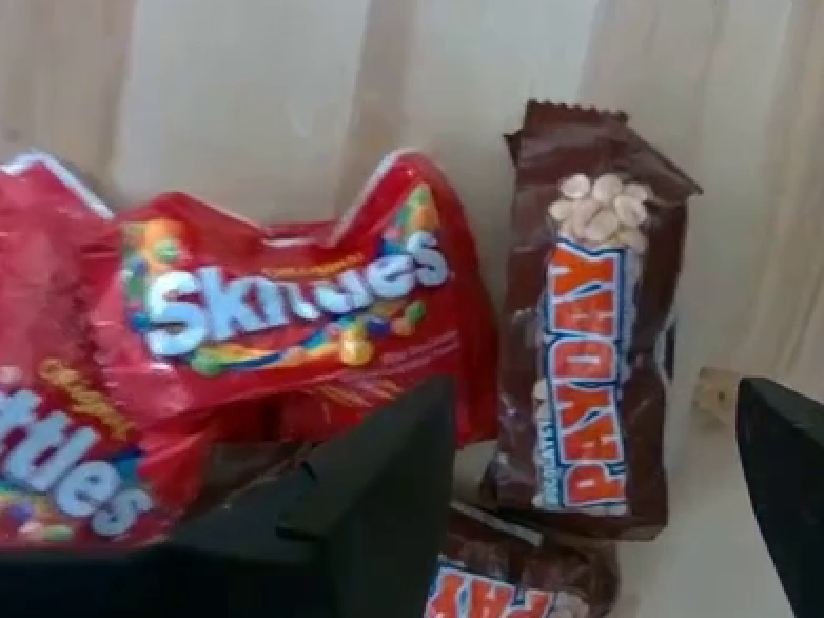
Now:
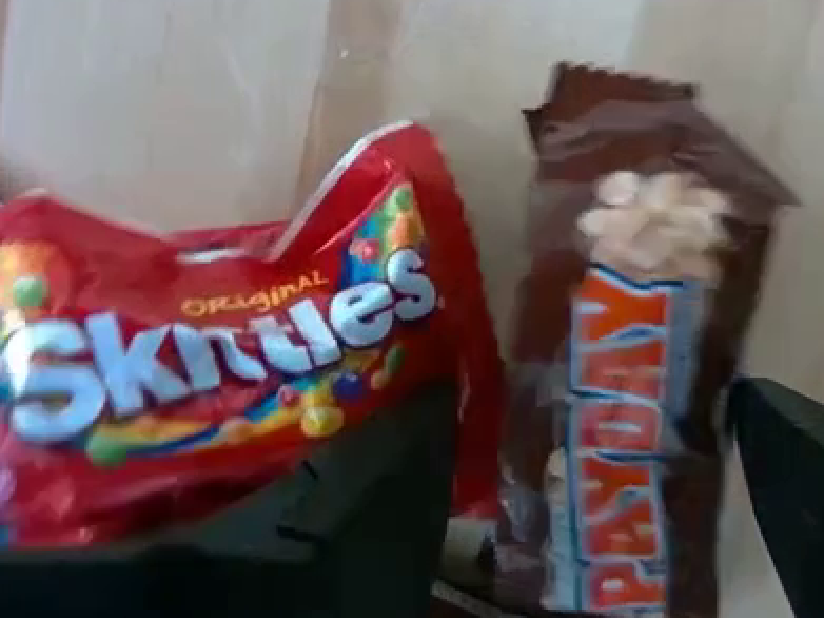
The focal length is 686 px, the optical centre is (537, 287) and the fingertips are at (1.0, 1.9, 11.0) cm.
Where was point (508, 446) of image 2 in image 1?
[504, 379]
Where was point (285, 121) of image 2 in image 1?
[327, 152]
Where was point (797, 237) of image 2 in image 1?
[705, 216]
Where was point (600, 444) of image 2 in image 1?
[571, 374]
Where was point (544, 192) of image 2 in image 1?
[523, 191]
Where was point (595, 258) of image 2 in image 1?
[561, 235]
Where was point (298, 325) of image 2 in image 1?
[341, 282]
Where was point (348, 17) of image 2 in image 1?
[371, 76]
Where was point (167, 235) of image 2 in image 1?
[256, 225]
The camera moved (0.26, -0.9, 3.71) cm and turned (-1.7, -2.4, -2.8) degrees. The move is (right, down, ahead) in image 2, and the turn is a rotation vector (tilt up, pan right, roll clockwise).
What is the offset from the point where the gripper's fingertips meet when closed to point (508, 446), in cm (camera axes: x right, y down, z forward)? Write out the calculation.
Same point in image 1: (504, 379)
Lens distortion: small
Without the rotation = (504, 379) rotated by (1.7, 2.4, 2.8) degrees = (529, 357)
Parallax in y = 357 - 446 = -89 px
Pixels from centre = 357 - 287 = 70 px
Depth = (focal length × move down - pixels from centre × move ahead) / parallax = (686 × (-0.9) - 70 × 3.71) / (-89) = (-617.4 - 259.7) / (-89) = -877.1 / (-89) = 9.9 cm
Right of the camera = (x - centre x) × depth / focal length = (508 - 537) × 9.9 / 686 = -0.4 cm
Down from the camera = (y - centre y) × depth / focal length = (446 - 287) × 9.9 / 686 = 2.3 cm
From the fingertips = (right, down, depth) - fingertips = (-0.4, 2.3, 9.9) - (1.0, 1.9, 11.0) = (-1.4, 0.4, -1.1) cm
Would the fingertips close on that exact spot? yes
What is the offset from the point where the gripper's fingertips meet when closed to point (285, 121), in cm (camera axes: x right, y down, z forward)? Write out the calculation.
Same point in image 1: (327, 152)
Lens distortion: small
Without the rotation = (327, 152) rotated by (1.7, 2.4, 2.8) degrees = (364, 123)
Parallax in x = 364 - 285 = 79 px
Pixels from centre = 364 - 537 = -173 px
Depth = (focal length × move right - pixels from centre × move ahead) / parallax = (686 × 0.26 - (-173) × 3.71) / 79 = (178.36 - (-641.83)) / 79 = 820.19 / 79 = 10.4 cm
Right of the camera = (x - centre x) × depth / focal length = (285 - 537) × 10.4 / 686 = -3.8 cm
Down from the camera = (y - centre y) × depth / focal length = (121 - 287) × 10.4 / 686 = -2.5 cm
From the fingertips = (right, down, depth) - fingertips = (-3.8, -2.5, 10.4) - (1.0, 1.9, 11.0) = (-4.8, -4.4, -0.6) cm
Would the fingertips close on that exact spot? no
